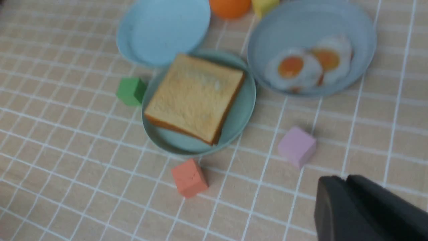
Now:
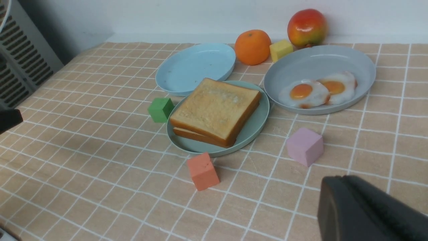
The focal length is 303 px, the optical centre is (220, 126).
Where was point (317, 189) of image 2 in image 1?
[311, 197]
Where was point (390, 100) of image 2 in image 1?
[389, 79]
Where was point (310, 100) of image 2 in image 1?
[301, 80]
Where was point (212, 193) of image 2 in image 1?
[202, 201]
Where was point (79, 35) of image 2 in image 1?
out of view
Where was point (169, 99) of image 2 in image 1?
[139, 80]
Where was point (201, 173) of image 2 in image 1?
[188, 187]
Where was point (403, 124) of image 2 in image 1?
[401, 113]
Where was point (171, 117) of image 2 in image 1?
[145, 111]
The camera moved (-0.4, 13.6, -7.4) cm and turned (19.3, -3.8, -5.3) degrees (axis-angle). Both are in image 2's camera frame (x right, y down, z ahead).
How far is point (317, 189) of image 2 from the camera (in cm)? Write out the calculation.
Same point in image 1: (311, 197)
Lens distortion: small
With the camera's turn undone = (311, 197) rotated by (-19.3, 3.8, 5.3) degrees = (337, 334)
Shift in y = 334 − 189 = 145 px
Pixels from centre = 334 − 126 = 208 px
Depth = (focal length × move down − pixels from centre × move ahead) / shift = (303 × 13.6 − 208 × (-7.4)) / 145 = (4120.8 − (-1539.2)) / 145 = 5660 / 145 = 39.0 cm
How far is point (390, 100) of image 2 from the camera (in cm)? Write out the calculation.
Same point in image 1: (389, 79)
Lens distortion: small
With the camera's turn undone = (389, 79) rotated by (-19.3, 3.8, 5.3) degrees = (418, 200)
Shift in y = 200 − 100 = 100 px
Pixels from centre = 200 − 126 = 74 px
Depth = (focal length × move down − pixels from centre × move ahead) / shift = (303 × 13.6 − 74 × (-7.4)) / 100 = (4120.8 − (-547.6)) / 100 = 4668.4 / 100 = 46.7 cm
